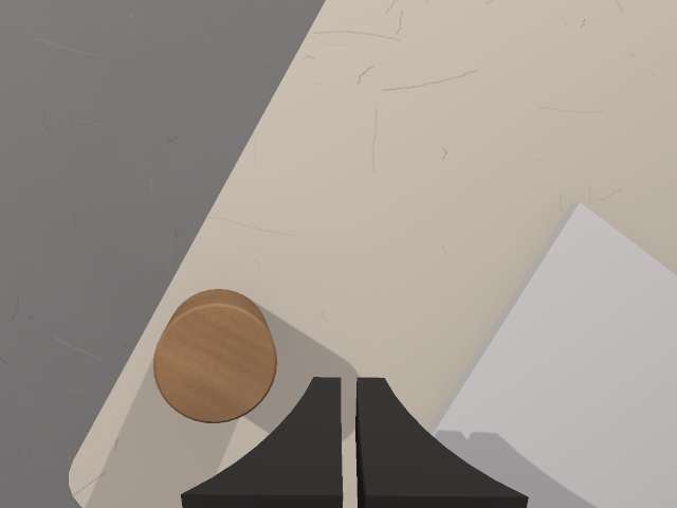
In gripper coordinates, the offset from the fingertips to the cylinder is 0.034 m to the left, 0.004 m up and 0.013 m forward.
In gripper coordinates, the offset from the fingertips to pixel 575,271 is 0.078 m to the right, 0.001 m up and 0.066 m forward.
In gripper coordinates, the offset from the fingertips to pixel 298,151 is 0.015 m to the left, 0.041 m up and 0.070 m forward.
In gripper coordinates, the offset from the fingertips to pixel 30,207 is 0.092 m to the left, 0.030 m up and 0.050 m forward.
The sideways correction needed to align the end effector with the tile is 0.079 m to the right.
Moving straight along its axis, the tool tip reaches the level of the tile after 0.052 m.
